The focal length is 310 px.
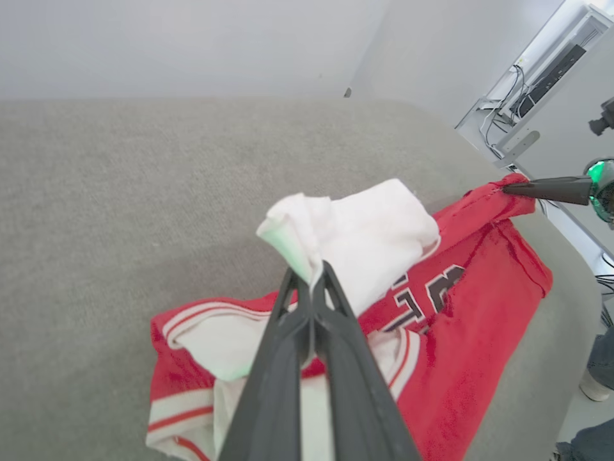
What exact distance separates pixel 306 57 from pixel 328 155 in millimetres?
354

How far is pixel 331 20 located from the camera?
0.561 metres

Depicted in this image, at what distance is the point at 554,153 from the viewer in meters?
1.349

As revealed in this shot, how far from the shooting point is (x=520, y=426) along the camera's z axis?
0.263 metres

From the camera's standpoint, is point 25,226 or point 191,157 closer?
point 25,226

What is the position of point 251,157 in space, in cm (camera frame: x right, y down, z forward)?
(-5.4, -7.2, 30.4)

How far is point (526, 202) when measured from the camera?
383 mm

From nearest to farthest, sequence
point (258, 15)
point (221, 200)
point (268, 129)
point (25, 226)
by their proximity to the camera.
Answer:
point (25, 226) → point (221, 200) → point (268, 129) → point (258, 15)

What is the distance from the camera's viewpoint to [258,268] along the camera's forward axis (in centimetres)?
23.5

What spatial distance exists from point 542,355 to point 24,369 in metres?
0.417

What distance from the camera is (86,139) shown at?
0.839 ft

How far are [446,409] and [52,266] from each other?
0.281m

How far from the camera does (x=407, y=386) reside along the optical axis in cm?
22.7

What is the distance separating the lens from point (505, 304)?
1.065 ft

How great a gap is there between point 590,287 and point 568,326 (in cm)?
12.6

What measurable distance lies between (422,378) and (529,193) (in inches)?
10.70

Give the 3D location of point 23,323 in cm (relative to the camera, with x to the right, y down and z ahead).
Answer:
(-15.2, 5.0, 16.8)

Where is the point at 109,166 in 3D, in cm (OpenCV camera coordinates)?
(-15.5, -5.1, 24.6)

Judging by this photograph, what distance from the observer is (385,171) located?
371mm

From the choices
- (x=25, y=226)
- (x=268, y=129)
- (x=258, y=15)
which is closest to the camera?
(x=25, y=226)

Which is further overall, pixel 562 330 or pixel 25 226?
pixel 562 330

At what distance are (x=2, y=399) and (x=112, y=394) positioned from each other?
1.89 inches
